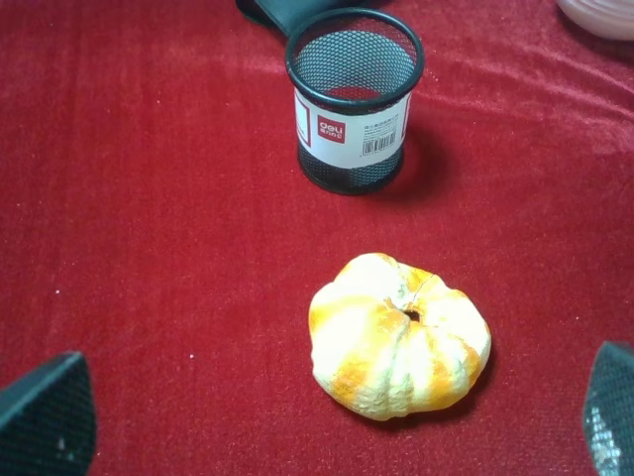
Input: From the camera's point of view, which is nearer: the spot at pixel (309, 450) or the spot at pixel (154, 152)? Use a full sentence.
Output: Out of the spot at pixel (309, 450) and the spot at pixel (154, 152), closest to the camera is the spot at pixel (309, 450).
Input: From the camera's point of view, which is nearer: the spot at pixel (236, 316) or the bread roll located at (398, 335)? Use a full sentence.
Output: Out of the spot at pixel (236, 316) and the bread roll located at (398, 335), closest to the camera is the bread roll located at (398, 335).
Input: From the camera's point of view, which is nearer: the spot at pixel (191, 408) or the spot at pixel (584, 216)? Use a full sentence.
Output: Out of the spot at pixel (191, 408) and the spot at pixel (584, 216), closest to the camera is the spot at pixel (191, 408).
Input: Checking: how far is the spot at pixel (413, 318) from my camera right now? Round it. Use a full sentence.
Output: Relative to the camera, the spot at pixel (413, 318) sits at a depth of 40 cm.
